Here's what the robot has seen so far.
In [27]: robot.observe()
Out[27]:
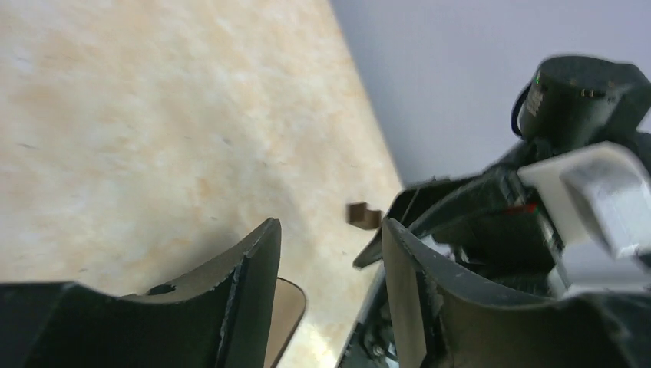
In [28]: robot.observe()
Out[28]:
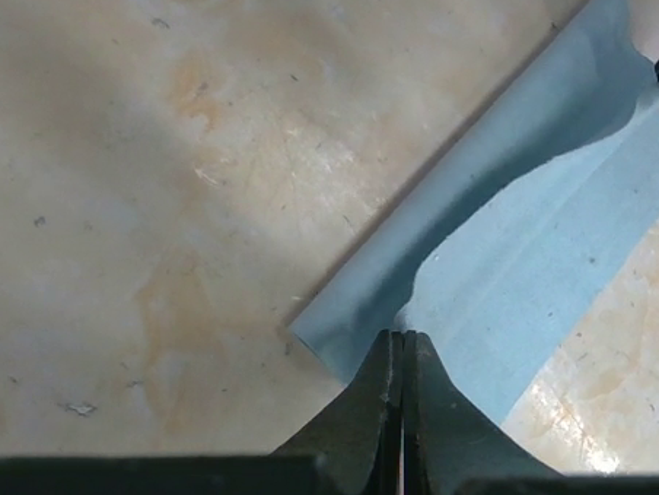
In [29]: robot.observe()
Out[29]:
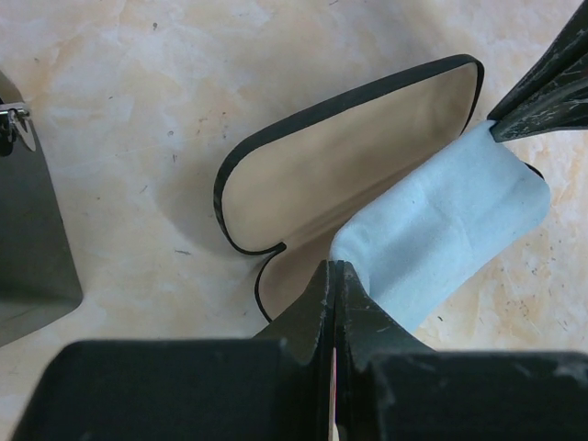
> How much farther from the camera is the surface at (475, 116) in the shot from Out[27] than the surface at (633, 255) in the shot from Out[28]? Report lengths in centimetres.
44.9
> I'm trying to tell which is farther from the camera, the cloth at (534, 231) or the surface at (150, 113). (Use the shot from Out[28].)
cloth at (534, 231)
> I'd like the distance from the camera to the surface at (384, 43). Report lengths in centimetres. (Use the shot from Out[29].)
23.9
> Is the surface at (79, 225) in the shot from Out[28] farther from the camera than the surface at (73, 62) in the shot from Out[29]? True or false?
False
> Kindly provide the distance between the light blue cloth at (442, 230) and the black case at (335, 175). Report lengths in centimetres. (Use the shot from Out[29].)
5.7
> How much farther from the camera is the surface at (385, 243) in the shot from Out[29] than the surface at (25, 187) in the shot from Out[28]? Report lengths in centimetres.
2.9
